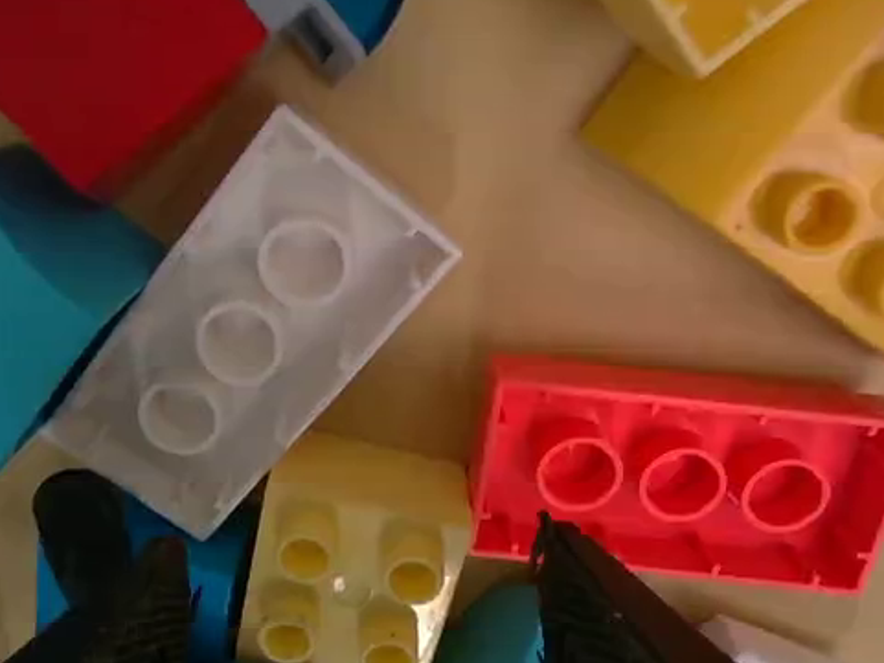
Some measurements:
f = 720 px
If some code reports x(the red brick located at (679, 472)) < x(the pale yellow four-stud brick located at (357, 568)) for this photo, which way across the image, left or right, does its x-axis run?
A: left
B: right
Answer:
A
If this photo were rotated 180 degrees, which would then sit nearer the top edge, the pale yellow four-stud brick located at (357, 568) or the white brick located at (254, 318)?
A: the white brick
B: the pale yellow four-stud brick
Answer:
B
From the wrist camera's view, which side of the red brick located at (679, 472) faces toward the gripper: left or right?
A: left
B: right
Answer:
A
